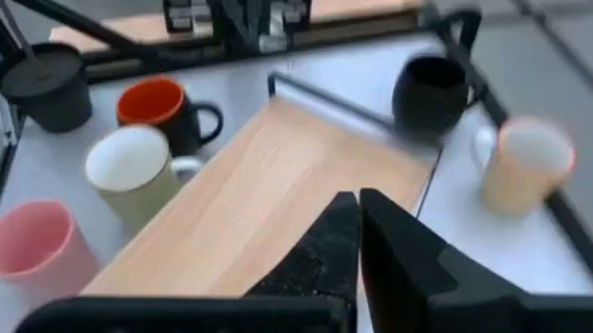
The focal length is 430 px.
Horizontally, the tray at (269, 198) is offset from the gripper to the left.
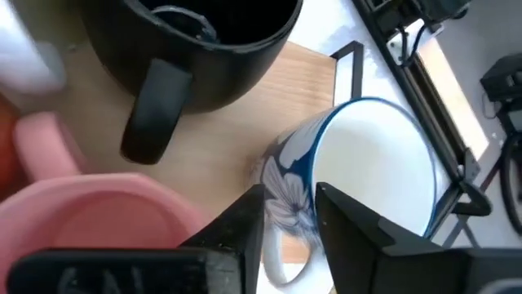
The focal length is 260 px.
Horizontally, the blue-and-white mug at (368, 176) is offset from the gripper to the right.
